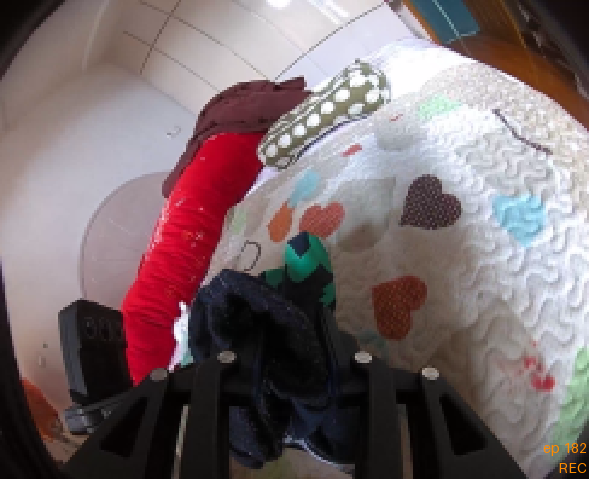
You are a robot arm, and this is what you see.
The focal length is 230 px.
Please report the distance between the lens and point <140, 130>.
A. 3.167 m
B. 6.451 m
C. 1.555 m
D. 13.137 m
C

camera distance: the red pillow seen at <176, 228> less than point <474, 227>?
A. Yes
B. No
B

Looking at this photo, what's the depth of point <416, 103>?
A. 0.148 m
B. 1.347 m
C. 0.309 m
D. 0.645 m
C

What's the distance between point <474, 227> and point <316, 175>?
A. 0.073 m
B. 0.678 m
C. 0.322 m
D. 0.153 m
C

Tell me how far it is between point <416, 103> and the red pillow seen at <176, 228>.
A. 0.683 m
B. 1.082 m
A

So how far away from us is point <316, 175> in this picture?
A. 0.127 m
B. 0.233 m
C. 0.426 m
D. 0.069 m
C

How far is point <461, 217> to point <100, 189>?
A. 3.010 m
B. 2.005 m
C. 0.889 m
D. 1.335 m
B

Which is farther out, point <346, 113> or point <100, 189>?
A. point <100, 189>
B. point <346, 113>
A

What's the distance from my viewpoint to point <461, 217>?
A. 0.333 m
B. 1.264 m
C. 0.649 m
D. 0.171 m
D

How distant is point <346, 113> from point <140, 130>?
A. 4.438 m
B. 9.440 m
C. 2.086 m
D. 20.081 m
C

